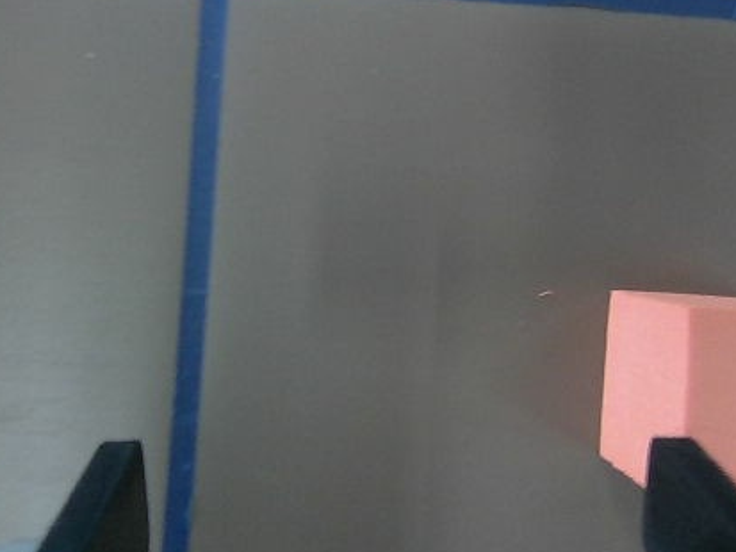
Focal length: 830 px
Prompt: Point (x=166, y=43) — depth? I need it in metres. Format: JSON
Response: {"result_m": 0.296}

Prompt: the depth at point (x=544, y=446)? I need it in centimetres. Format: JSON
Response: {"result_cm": 31.4}

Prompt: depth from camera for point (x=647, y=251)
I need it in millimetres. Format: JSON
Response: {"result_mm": 314}

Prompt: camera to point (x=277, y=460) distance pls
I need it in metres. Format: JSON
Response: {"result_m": 0.306}

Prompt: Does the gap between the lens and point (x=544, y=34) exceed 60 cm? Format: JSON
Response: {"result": false}

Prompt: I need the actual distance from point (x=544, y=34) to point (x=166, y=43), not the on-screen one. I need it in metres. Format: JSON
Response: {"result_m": 0.138}

